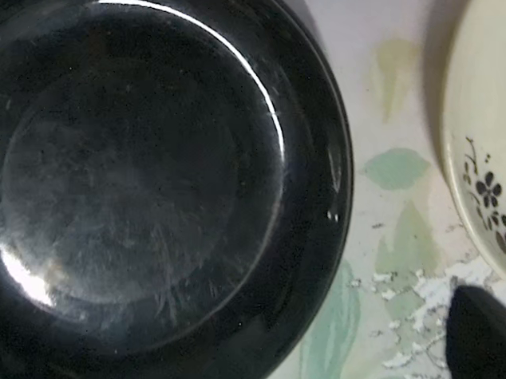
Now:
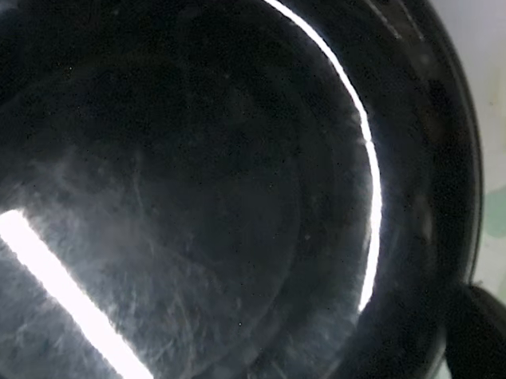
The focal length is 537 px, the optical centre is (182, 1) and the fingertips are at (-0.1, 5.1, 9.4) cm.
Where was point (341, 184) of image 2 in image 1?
[261, 145]
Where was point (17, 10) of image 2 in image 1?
[51, 33]
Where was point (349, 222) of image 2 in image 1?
[268, 172]
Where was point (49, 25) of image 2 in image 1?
[70, 41]
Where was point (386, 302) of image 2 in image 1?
[296, 229]
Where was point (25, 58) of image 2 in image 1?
[56, 62]
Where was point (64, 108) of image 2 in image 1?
[79, 93]
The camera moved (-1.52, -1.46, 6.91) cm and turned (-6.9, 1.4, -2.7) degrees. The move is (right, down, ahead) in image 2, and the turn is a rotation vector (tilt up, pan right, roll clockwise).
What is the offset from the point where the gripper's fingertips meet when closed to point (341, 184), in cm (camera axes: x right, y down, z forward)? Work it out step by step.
Match in image 1: (261, 145)
Lens distortion: small
With the camera's turn undone = (261, 145) rotated by (6.9, -1.4, 2.7) degrees = (241, 80)
Shift in y = 80 - 184 = -104 px
Pixels from centre = 80 - 1 = 79 px
Depth = (focal length × move down - pixels from centre × move ahead) / shift = (537 × (-1.46) - 79 × 6.91) / (-104) = (-784.02 - 545.89) / (-104) = -1329.91 / (-104) = 12.8 cm
Right of the camera ≈ 3.8 cm
Down from the camera ≈ 4.0 cm
Offset = (right, down, depth) - fingertips = (3.8, 4.0, 12.8) - (-0.1, 5.1, 9.4) = (3.9, -1.1, 3.4) cm
Between the fingers? no
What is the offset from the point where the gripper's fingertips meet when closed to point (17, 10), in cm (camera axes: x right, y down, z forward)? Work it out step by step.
Match in image 1: (51, 33)
Lens distortion: small, but non-square pixels can throw off triangulation
Estimated depth ≈ 10.4 cm
Right of the camera = (x - centre x) × depth / focal length = (17 - 182) × 10.4 / 537 = -3.2 cm
Down from the camera = (y - centre y) × depth / focal length = (10 - 1) × 10.4 / 537 = 0.2 cm
Offset = (right, down, depth) - fingertips = (-3.2, 0.2, 10.4) - (-0.1, 5.1, 9.4) = (-3.1, -4.9, 1.0) cm
Between the fingers? no
